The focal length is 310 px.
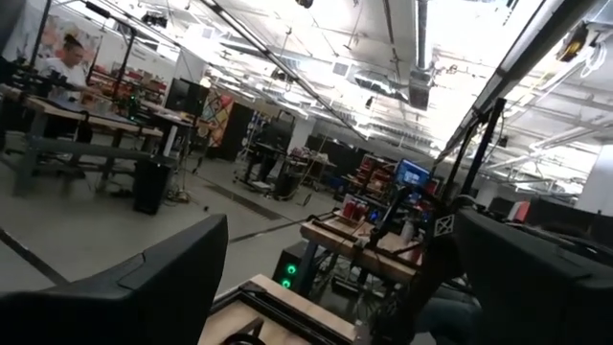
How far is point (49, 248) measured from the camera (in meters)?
2.208

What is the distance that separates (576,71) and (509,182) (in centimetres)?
220.0

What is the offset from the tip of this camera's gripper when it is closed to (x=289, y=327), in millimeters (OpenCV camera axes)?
(-56, 353, 645)

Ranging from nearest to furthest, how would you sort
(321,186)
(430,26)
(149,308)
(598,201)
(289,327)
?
(149,308) → (289,327) → (430,26) → (598,201) → (321,186)

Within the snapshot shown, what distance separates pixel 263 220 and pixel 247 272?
1661 millimetres

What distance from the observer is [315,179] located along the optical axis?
5852 millimetres

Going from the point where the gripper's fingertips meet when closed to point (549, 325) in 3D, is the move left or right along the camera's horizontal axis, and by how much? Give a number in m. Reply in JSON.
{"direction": "right", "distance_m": 0.043}

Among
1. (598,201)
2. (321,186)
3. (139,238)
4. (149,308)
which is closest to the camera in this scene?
(149,308)

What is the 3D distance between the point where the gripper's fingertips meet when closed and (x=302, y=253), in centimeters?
233.8

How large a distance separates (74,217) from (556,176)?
19.958 feet

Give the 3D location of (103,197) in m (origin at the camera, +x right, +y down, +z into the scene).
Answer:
(-2.278, 0.254, 3.424)

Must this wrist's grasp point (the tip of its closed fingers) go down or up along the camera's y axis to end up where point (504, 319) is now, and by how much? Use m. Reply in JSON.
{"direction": "down", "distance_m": 0.019}

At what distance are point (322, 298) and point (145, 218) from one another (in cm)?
205.9

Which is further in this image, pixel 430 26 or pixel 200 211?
pixel 200 211

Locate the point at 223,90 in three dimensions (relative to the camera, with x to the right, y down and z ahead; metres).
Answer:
(-1.652, -1.646, 6.034)

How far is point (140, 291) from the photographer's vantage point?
0.060m

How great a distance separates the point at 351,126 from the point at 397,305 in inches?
202.09

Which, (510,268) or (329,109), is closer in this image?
(510,268)

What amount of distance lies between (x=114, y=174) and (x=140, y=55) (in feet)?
7.259

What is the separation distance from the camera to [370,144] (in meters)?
5.607

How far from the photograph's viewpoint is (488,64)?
3.701 metres

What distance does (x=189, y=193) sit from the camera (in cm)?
460.4

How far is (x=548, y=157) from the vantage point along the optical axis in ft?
15.072

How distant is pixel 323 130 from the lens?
18.952ft

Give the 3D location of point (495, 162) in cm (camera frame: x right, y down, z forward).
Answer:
(301.5, -20.3, 495.6)

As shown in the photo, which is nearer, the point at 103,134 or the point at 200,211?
the point at 103,134

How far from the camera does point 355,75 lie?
5253 mm
